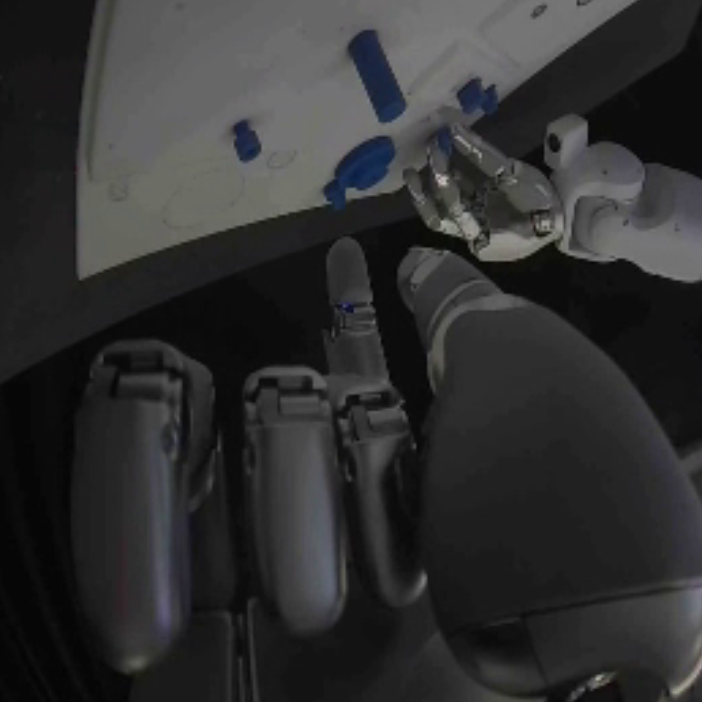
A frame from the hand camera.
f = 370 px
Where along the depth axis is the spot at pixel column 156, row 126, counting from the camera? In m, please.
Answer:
about 0.149m
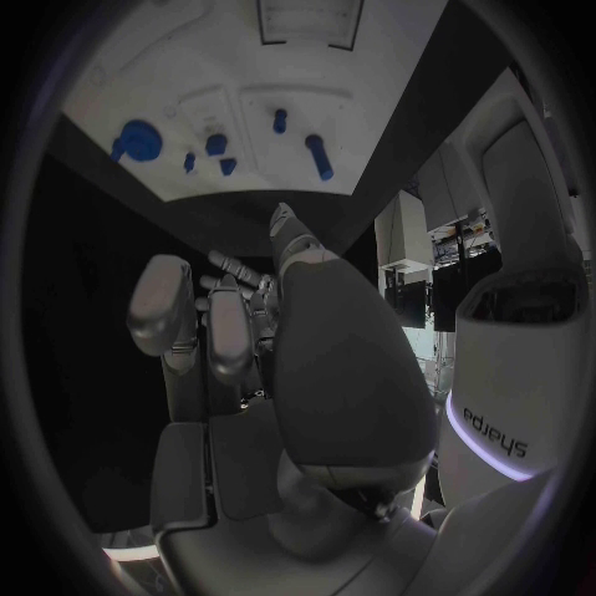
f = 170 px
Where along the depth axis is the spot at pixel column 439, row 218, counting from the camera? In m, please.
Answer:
about 0.773m
